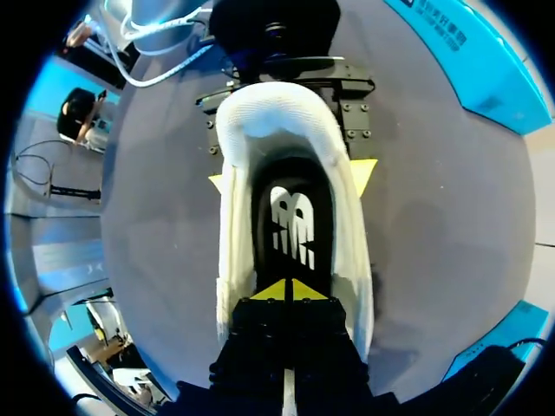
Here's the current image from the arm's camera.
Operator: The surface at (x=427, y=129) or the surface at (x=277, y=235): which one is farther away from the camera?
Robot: the surface at (x=427, y=129)
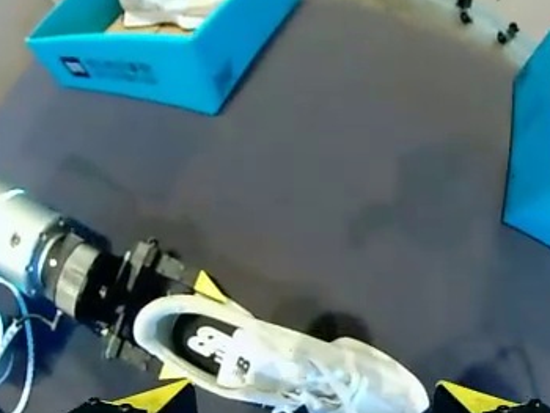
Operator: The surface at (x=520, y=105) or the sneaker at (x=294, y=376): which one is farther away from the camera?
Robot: the surface at (x=520, y=105)
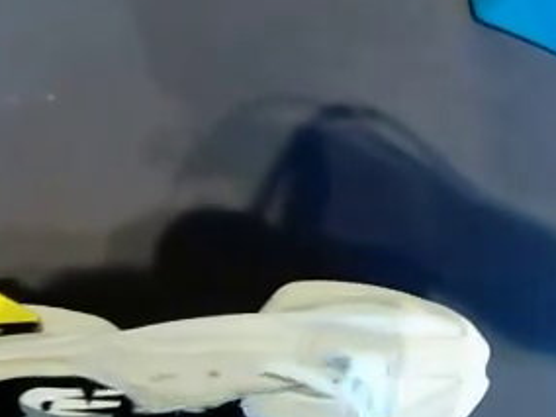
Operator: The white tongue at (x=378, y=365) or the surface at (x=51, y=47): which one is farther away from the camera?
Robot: the surface at (x=51, y=47)
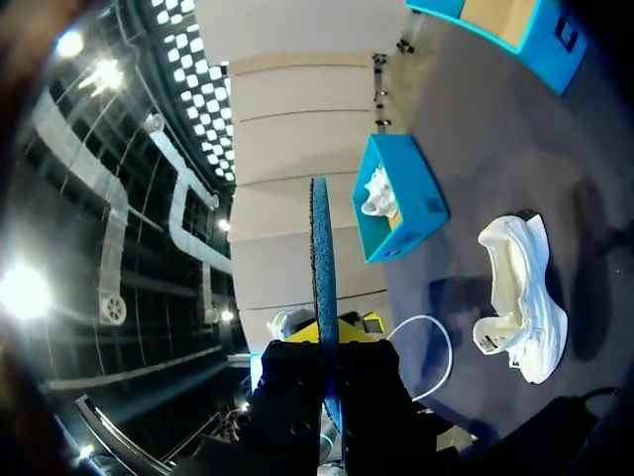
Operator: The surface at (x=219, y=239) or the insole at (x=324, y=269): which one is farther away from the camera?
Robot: the surface at (x=219, y=239)
